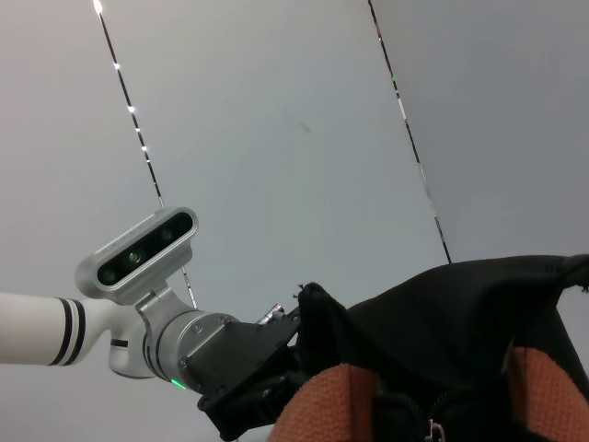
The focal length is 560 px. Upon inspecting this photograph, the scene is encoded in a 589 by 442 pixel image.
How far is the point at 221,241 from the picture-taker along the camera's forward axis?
839mm

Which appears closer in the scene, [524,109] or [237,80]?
[524,109]

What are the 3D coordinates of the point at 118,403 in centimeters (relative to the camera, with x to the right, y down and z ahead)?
(-26.2, 26.1, 81.0)

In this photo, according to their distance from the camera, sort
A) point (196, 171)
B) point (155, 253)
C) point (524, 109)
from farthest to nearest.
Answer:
point (196, 171), point (524, 109), point (155, 253)

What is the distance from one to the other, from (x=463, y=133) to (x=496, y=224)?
141mm

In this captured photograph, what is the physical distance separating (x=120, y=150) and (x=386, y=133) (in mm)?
412

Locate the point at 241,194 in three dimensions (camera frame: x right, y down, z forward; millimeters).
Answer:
(-89, -42, 846)

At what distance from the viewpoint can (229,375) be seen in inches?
11.57

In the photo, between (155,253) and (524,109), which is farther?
(524,109)

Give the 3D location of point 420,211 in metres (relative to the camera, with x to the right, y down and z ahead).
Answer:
(0.197, -0.018, 0.917)

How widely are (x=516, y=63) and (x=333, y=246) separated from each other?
369mm

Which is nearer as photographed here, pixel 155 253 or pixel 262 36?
pixel 155 253

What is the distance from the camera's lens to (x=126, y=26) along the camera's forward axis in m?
0.803

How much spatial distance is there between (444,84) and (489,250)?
0.839 feet

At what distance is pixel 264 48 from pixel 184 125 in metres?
0.171

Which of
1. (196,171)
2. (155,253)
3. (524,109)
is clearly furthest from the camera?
(196,171)

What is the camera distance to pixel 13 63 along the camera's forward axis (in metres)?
0.773

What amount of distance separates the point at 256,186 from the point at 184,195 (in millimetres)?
108

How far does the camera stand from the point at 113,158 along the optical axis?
803 millimetres

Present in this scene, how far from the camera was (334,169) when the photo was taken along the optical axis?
88.2 centimetres

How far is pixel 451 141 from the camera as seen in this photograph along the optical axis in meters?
0.846

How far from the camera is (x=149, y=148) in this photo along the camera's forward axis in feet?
2.669

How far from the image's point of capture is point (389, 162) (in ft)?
2.965
